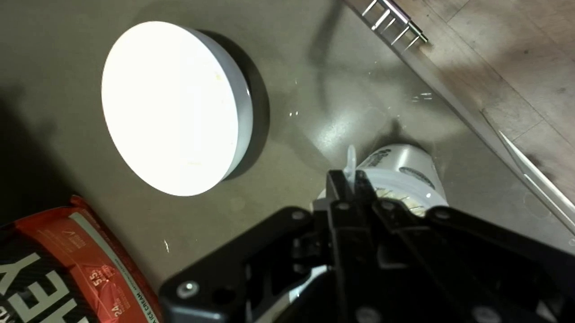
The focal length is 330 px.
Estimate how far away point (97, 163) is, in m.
0.481
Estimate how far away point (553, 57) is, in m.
0.958
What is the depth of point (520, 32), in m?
0.970
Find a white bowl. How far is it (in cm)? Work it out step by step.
Location: (176, 100)
Endpoints: (122, 35), (227, 174)
Size in pixels = √((227 - 122)² + (174 - 35)²) = 174 px
Real size ≈ 16.2 cm
Depth = focal length · real size / size in pixels = 330 · 16.2 / 174 = 30.7 cm
